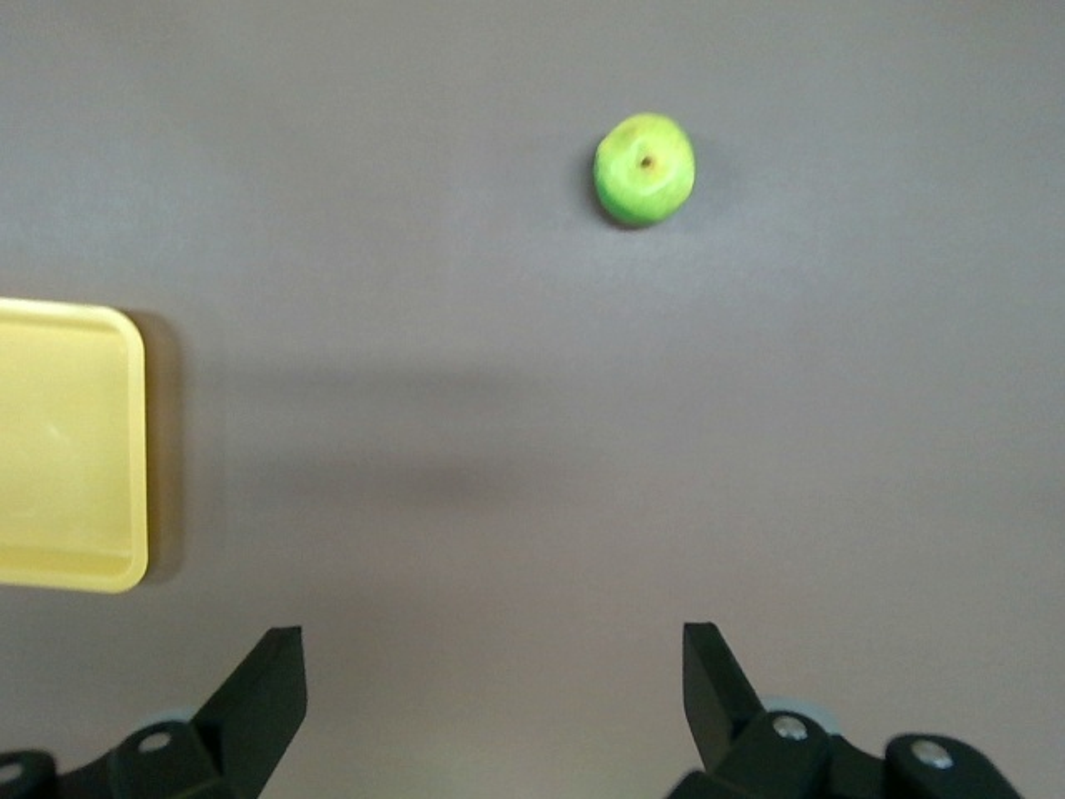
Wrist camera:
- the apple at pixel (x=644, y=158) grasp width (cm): 7.7
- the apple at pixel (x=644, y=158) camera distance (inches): 19.1
